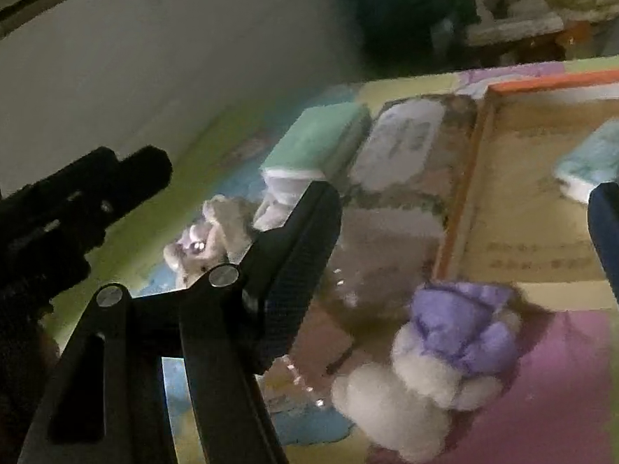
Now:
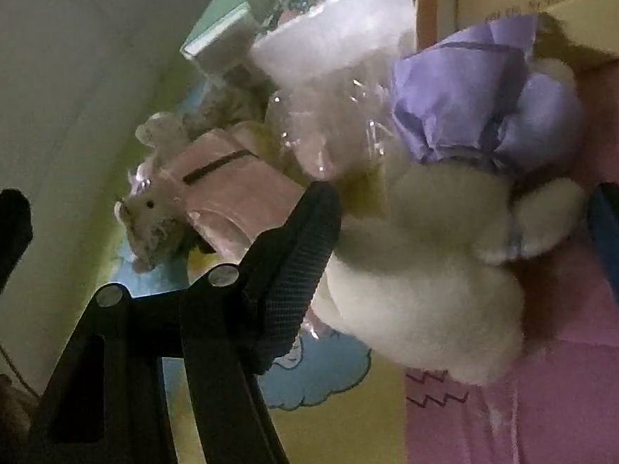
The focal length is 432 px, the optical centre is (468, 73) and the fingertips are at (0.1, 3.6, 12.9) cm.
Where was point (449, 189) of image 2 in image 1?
[430, 369]
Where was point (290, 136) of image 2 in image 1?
[336, 277]
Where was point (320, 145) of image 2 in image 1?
[355, 291]
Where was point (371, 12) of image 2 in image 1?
[414, 226]
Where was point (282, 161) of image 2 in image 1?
[327, 294]
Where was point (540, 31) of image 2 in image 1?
[510, 298]
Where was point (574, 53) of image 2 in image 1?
[527, 306]
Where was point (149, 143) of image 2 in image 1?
[212, 219]
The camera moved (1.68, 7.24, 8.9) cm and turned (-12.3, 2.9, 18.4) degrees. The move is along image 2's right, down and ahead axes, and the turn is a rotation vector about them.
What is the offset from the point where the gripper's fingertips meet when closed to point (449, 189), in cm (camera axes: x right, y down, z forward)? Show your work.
In image 1: (430, 369)
Lens distortion: too large to triangulate
Depth by eye ≈ 10.4 cm
Right of the camera = (x − centre x) × depth / focal length = (449 − 468) × 10.4 / 432 = -0.5 cm
Down from the camera = (y − centre y) × depth / focal length = (189 − 73) × 10.4 / 432 = 2.8 cm
Offset = (right, down, depth) − fingertips = (-0.5, 2.8, 10.4) − (0.1, 3.6, 12.9) = (-0.6, -0.8, -2.5) cm
Would closing now pinch that exact spot? maybe
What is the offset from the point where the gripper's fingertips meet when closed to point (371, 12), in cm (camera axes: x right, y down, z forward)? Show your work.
In image 1: (414, 226)
Lens distortion: too large to triangulate
Depth by eye ≈ 17.5 cm
Right of the camera = (x − centre x) × depth / focal length = (371 − 468) × 17.5 / 432 = -3.9 cm
Down from the camera = (y − centre y) × depth / focal length = (12 − 73) × 17.5 / 432 = -2.5 cm
Offset = (right, down, depth) − fingertips = (-3.9, -2.5, 17.5) − (0.1, 3.6, 12.9) = (-4.0, -6.1, 4.6) cm
Would closing now pinch that exact spot? no
